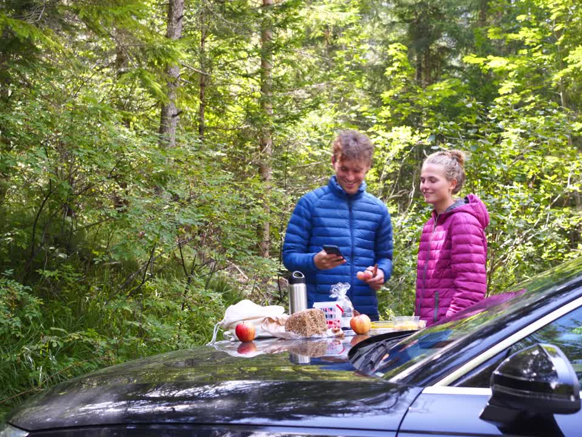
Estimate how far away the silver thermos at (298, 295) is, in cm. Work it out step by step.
Opposite edges: (297, 271), (298, 311)
Actual size parallel to the image plane ≈ 21.5 cm
Size in pixels = √((298 − 297)² + (311 − 271)²) = 40 px
Focal length ≈ 600 px
Distance = focal length × actual size ÷ size in pixels = 600 × 21.5 ÷ 40 = 322.5 cm
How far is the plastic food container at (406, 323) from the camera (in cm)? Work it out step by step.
Opposite edges: (392, 323), (420, 322)
Actual size parallel to the image plane ≈ 15.2 cm
Size in pixels = √((420 − 392)² + (323 − 322)²) = 28 px
Distance = focal length × actual size ÷ size in pixels = 600 × 15.2 ÷ 28 = 325.7 cm
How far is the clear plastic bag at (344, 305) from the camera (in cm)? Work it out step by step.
Opposite edges: (339, 282), (346, 330)
Actual size parallel to the image plane ≈ 26.5 cm
Size in pixels = √((346 − 339)² + (330 − 282)²) = 49 px
Distance = focal length × actual size ÷ size in pixels = 600 × 26.5 ÷ 49 = 324.5 cm
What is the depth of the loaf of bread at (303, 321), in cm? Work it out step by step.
Opposite edges: (284, 324), (326, 324)
Actual size parallel to the image plane ≈ 20.1 cm
Size in pixels = 326 − 284 = 42 px
Distance = focal length × actual size ÷ size in pixels = 600 × 20.1 ÷ 42 = 287.1 cm
